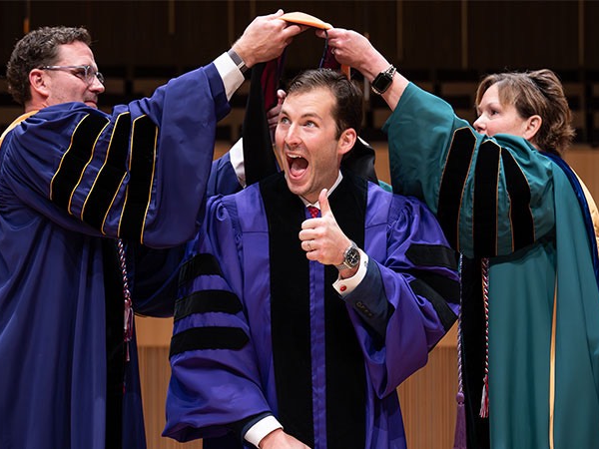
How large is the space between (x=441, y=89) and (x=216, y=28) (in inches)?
119

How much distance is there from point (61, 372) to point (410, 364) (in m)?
1.11

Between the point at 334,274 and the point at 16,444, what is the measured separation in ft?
3.46

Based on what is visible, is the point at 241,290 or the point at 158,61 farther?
the point at 158,61

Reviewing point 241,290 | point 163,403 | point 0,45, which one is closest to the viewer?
point 241,290

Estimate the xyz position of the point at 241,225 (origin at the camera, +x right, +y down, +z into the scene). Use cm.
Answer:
(-16, 0, 502)

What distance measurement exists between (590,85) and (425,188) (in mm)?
14167

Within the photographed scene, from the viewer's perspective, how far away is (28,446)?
510cm

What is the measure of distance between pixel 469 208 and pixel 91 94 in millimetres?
1366

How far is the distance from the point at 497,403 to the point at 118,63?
50.6 feet

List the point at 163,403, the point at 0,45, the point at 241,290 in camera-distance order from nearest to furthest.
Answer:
1. the point at 241,290
2. the point at 163,403
3. the point at 0,45

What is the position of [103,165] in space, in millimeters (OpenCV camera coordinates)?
(-549, -166, 5083)

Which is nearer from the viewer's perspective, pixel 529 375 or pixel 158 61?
pixel 529 375

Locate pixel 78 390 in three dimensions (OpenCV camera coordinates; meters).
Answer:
(-0.63, 0.47, 5.18)

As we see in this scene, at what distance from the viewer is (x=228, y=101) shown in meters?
5.17

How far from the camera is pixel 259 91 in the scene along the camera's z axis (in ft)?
17.4

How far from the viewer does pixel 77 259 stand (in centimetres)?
537

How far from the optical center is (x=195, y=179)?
4.94 metres

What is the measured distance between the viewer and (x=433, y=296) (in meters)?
4.81

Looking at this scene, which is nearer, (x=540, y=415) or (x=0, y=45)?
(x=540, y=415)

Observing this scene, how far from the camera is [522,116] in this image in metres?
5.85

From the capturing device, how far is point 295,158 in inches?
194

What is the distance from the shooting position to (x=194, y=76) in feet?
16.7
